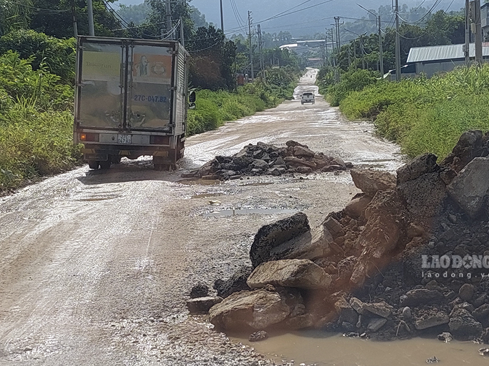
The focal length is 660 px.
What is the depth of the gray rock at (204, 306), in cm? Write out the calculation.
Opposite edges: (186, 304), (223, 299)
True span ~ 31.0 cm
Span in pixels = sqrt((223 - 186)**2 + (304 - 299)**2) = 37 px
Depth = focal length * true span / span in pixels = 660 * 31.0 / 37 = 553.0 cm
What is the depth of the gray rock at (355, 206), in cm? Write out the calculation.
Opposite edges: (363, 194), (351, 217)
True span ~ 26.8 cm
Span in pixels = sqrt((363 - 351)**2 + (217 - 194)**2) = 26 px
Depth = focal length * true span / span in pixels = 660 * 26.8 / 26 = 680.3 cm
